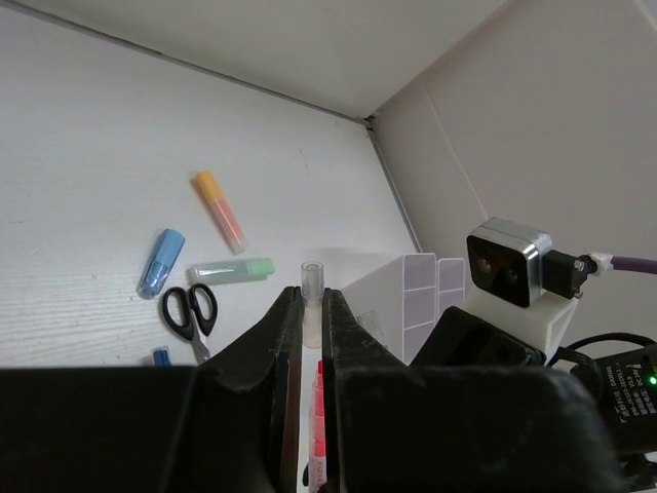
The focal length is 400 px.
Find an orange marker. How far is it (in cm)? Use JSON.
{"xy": [210, 190], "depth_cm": 52.7}
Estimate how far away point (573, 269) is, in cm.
20.7
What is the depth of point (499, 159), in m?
0.822
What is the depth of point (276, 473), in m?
0.075
